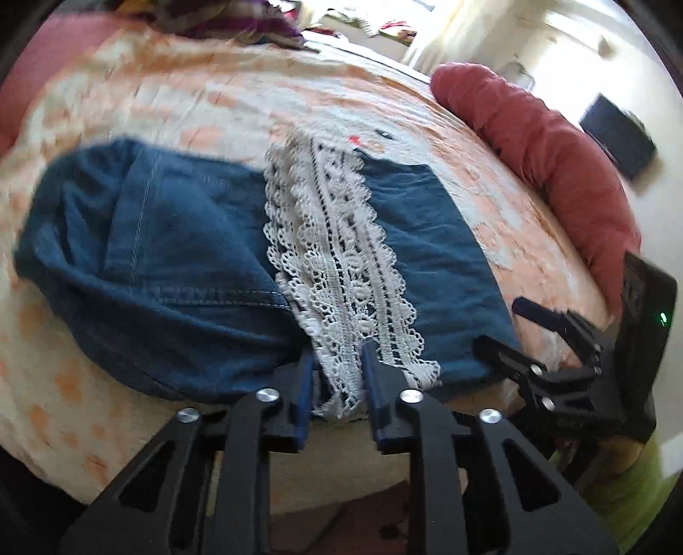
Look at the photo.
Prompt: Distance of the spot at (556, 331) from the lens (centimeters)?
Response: 17.0 centimeters

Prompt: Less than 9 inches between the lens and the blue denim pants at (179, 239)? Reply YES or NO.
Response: YES

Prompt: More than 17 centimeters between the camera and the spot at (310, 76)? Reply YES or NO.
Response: YES

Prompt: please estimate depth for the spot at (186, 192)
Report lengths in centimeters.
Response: 11.9 centimeters

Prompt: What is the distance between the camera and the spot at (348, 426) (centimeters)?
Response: 12.1 centimeters

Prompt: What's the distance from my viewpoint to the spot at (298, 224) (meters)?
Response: 0.148 meters

